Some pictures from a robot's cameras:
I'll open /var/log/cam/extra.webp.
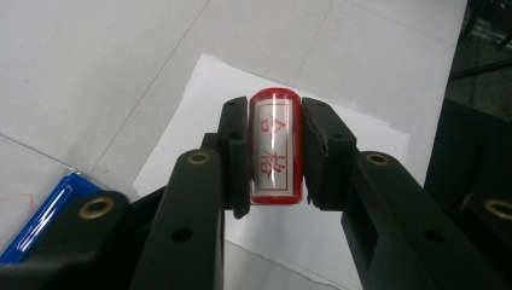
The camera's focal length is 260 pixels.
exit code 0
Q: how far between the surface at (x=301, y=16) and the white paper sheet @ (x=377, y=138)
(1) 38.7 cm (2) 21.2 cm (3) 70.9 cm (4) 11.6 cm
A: (4) 11.6 cm
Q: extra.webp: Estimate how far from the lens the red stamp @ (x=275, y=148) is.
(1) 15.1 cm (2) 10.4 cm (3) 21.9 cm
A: (2) 10.4 cm
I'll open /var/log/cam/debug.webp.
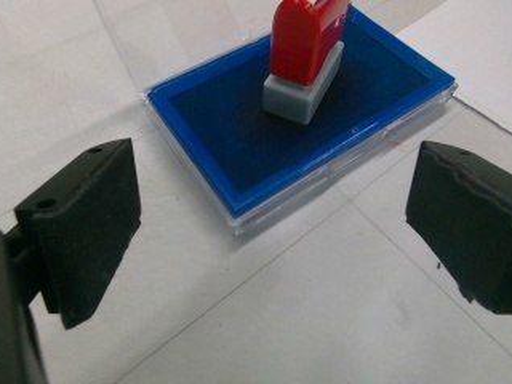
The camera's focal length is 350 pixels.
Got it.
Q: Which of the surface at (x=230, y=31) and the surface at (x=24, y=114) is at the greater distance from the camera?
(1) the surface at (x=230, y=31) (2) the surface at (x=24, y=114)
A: (1) the surface at (x=230, y=31)
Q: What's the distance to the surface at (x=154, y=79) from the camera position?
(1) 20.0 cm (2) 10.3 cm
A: (1) 20.0 cm
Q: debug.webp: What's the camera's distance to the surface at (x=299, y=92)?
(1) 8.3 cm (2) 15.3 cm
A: (2) 15.3 cm
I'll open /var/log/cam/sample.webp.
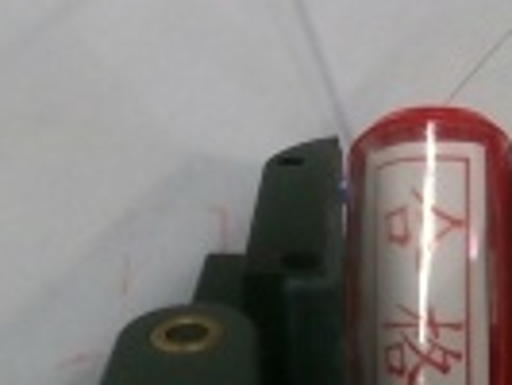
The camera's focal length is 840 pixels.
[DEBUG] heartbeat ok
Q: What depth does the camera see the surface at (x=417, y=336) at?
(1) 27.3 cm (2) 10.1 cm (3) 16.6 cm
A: (2) 10.1 cm
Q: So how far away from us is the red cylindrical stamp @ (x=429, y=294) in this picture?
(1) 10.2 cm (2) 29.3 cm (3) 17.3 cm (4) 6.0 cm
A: (1) 10.2 cm
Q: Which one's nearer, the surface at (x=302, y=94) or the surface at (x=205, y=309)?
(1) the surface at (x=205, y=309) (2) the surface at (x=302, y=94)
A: (1) the surface at (x=205, y=309)
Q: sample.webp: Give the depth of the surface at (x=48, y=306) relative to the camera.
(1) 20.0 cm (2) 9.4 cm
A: (1) 20.0 cm
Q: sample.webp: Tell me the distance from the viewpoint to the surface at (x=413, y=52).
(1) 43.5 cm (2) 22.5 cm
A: (2) 22.5 cm
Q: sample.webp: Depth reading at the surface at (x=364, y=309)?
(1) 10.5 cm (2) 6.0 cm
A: (1) 10.5 cm
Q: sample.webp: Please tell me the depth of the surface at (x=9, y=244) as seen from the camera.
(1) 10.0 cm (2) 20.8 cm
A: (2) 20.8 cm
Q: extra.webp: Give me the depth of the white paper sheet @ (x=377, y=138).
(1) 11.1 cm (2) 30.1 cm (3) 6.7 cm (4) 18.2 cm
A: (4) 18.2 cm
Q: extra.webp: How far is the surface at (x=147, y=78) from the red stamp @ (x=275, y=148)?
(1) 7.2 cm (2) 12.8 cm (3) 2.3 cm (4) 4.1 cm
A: (2) 12.8 cm
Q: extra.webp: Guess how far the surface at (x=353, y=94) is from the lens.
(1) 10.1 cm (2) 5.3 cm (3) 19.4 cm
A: (3) 19.4 cm
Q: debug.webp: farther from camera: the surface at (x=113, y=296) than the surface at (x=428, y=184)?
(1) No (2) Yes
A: (2) Yes
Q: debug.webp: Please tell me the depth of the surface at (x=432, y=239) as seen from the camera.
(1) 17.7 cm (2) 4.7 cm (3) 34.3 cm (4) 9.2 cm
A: (4) 9.2 cm
